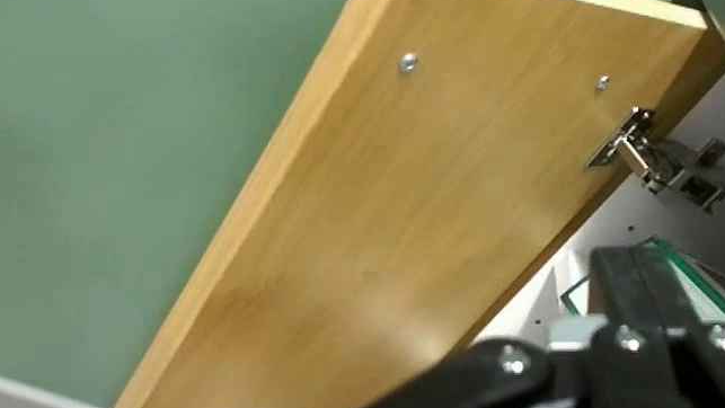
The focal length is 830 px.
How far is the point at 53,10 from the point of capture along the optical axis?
606mm

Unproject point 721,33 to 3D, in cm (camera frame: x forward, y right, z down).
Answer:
(47.7, 21.6, -10.4)

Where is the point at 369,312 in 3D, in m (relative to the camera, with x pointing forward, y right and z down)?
(0.583, 0.006, 0.076)

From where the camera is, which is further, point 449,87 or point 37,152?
point 37,152

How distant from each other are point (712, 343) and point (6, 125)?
2.094 feet

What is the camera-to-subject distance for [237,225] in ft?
1.409

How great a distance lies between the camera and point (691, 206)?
0.596 metres

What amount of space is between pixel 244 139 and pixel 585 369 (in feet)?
1.821

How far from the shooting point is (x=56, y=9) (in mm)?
605

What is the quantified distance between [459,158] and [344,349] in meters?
0.206

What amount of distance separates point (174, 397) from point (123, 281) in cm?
25.0

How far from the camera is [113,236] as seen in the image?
729 millimetres

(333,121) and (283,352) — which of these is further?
(283,352)

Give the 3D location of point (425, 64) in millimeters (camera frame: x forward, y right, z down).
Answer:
(383, 30, -65)

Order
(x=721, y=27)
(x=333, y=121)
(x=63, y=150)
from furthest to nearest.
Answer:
(x=63, y=150)
(x=721, y=27)
(x=333, y=121)

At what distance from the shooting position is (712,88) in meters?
0.546

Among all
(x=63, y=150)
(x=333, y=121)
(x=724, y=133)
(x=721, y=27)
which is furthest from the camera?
(x=63, y=150)

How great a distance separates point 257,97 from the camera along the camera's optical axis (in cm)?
63.4

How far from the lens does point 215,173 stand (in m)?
0.680

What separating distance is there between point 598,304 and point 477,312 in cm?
56.3

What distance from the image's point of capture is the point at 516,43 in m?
0.405

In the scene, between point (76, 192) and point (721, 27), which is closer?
point (721, 27)

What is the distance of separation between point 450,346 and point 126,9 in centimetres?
37.9
